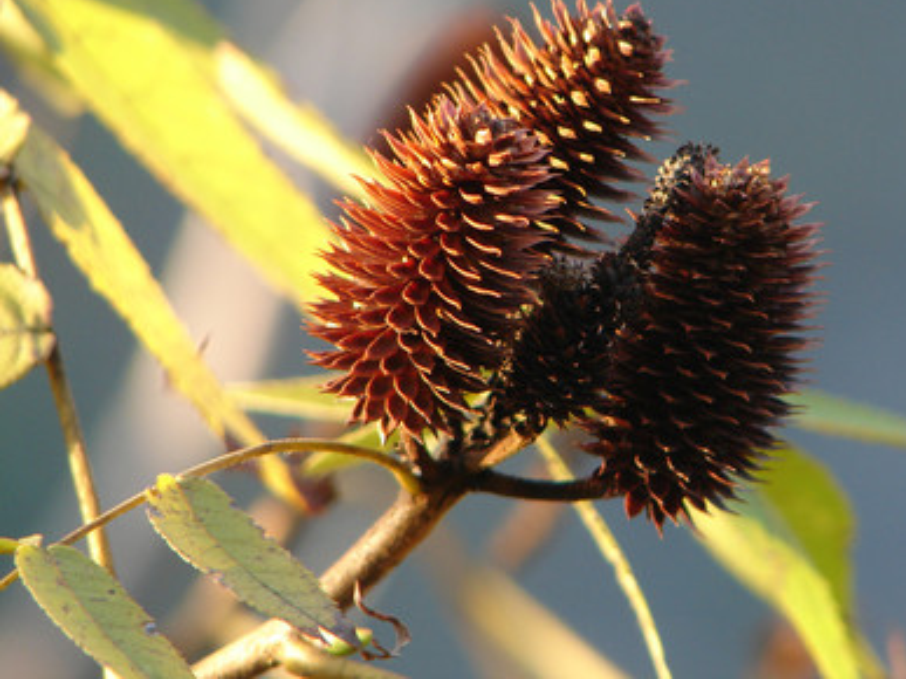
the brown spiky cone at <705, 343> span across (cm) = 1.5
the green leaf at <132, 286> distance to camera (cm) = 17.2
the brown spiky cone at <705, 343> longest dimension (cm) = 3.2
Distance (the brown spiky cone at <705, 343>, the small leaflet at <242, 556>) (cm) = 4.3
